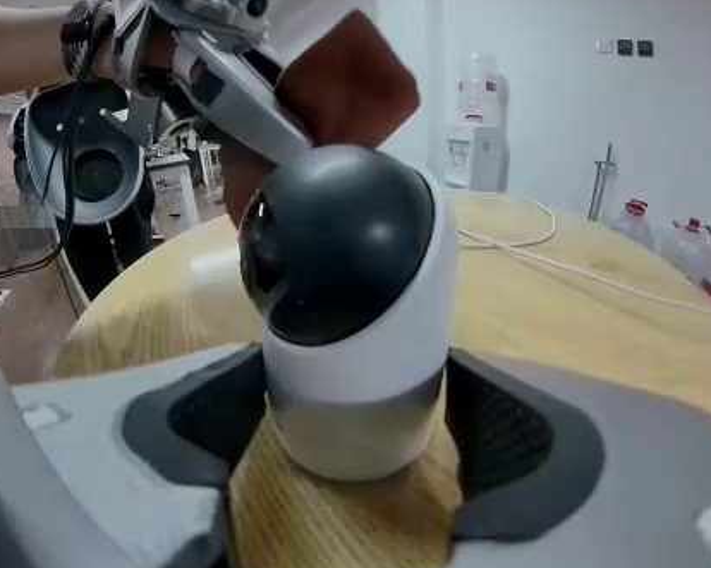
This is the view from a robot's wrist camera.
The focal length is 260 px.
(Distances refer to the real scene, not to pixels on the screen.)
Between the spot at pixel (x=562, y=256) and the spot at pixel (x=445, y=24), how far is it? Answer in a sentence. The distance is about 1992 mm.
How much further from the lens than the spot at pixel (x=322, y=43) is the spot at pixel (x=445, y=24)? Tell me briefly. Around 1081 mm deeper.
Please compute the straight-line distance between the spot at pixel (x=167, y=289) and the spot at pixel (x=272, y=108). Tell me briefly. Around 188 mm, point to point.
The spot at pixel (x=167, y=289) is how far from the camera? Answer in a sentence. I'd estimate 205 mm.
